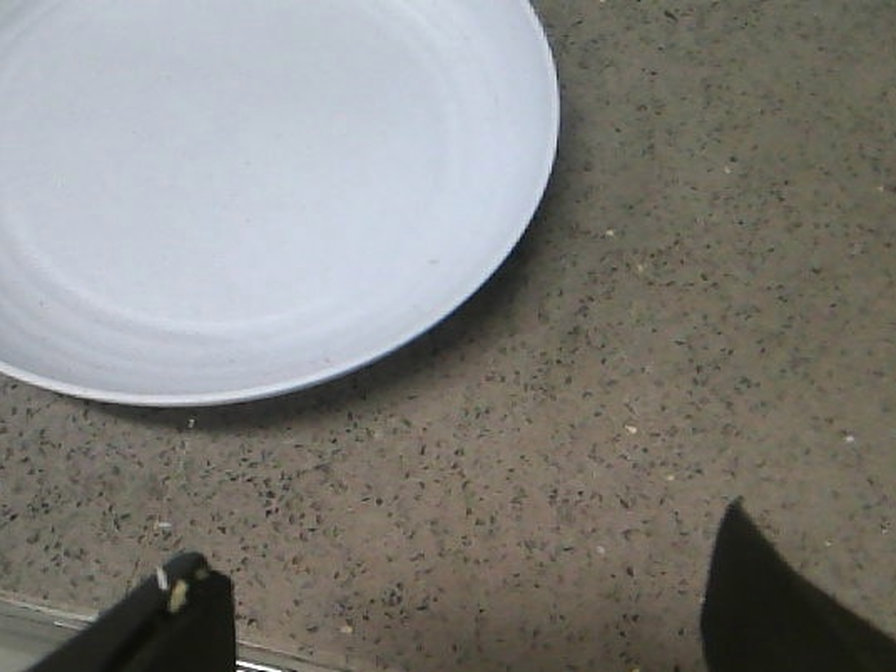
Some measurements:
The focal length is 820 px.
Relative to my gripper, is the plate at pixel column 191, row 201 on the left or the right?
left
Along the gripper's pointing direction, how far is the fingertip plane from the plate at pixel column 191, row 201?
187 mm
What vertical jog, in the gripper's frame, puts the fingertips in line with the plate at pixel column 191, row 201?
up: 30 mm
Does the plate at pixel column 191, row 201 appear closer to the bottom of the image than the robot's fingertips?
no
